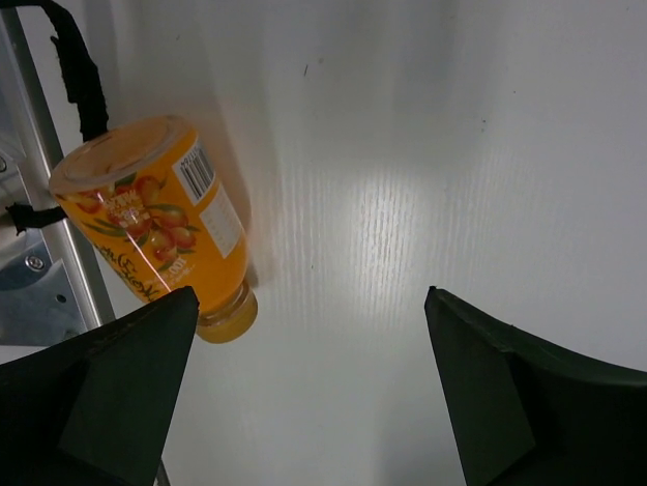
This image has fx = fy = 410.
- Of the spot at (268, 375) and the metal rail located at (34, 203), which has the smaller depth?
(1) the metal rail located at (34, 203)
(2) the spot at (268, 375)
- (1)
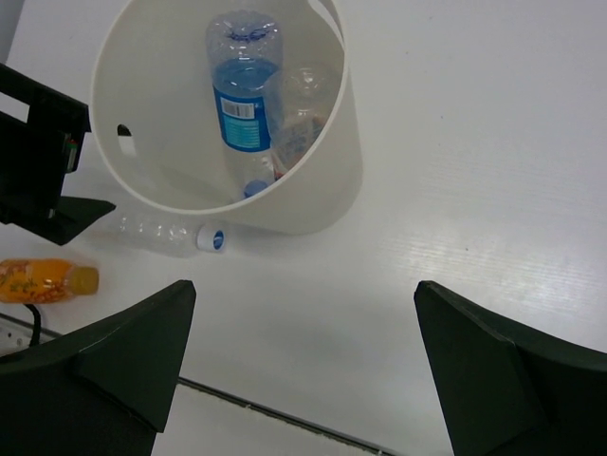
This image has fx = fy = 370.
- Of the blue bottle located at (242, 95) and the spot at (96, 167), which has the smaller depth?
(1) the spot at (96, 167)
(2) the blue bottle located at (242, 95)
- (2)
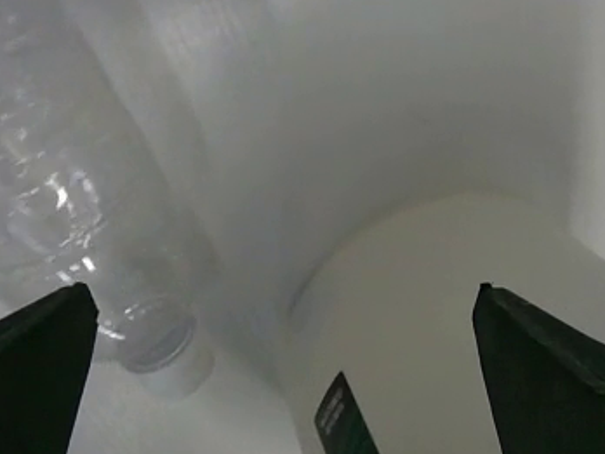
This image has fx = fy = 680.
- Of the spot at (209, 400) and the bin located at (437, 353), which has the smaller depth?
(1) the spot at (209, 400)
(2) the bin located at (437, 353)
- (2)
